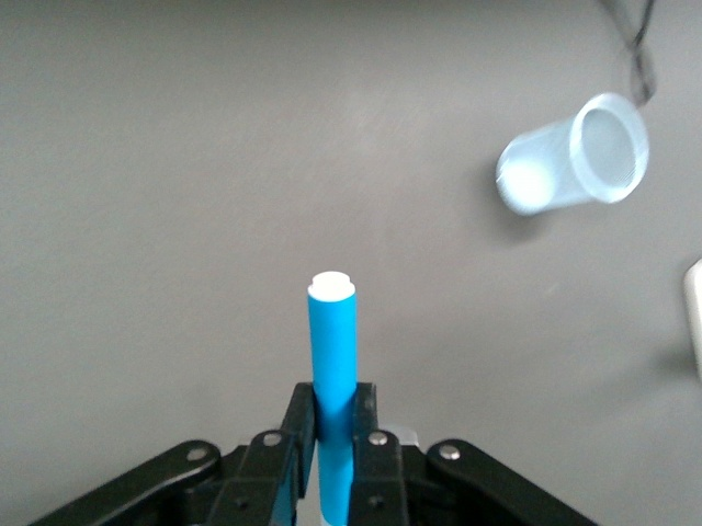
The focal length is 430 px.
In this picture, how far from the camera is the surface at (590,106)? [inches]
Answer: 14.7
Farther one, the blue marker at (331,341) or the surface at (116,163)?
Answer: surface at (116,163)
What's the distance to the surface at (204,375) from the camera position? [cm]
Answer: 33.6
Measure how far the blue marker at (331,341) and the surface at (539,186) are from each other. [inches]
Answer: 13.8
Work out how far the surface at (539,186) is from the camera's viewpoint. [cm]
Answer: 41.1
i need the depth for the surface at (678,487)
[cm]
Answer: 52.6
